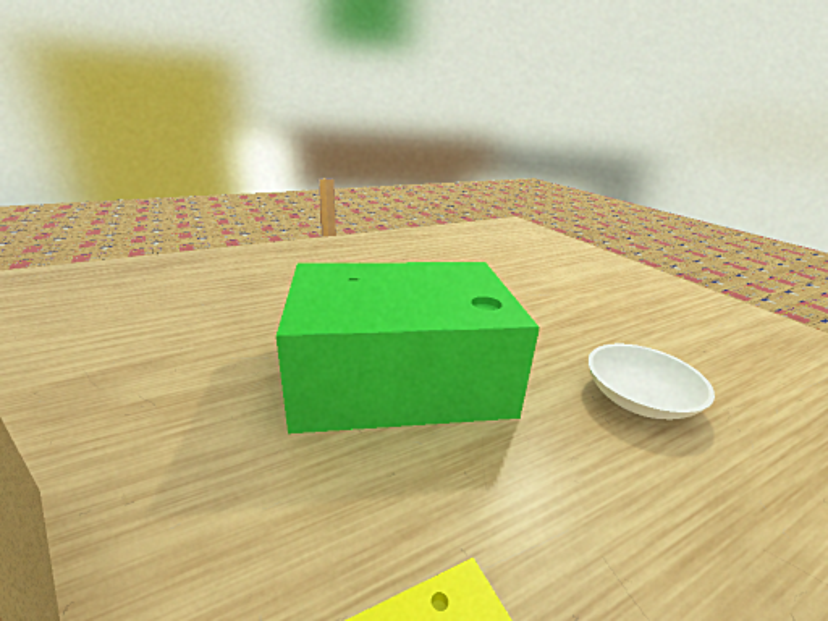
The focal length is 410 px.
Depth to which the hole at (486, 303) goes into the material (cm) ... 0.6 cm
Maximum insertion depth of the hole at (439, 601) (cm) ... 0.6 cm
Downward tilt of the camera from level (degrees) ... 27 deg
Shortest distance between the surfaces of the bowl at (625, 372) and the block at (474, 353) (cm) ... 5.8 cm
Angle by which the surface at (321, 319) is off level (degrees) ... 0 deg
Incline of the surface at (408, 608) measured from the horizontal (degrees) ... 0 deg
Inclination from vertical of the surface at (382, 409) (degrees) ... 0 deg
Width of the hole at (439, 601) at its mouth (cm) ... 0.7 cm
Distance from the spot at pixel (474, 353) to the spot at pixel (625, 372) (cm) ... 15.3 cm
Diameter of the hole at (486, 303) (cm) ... 2.1 cm
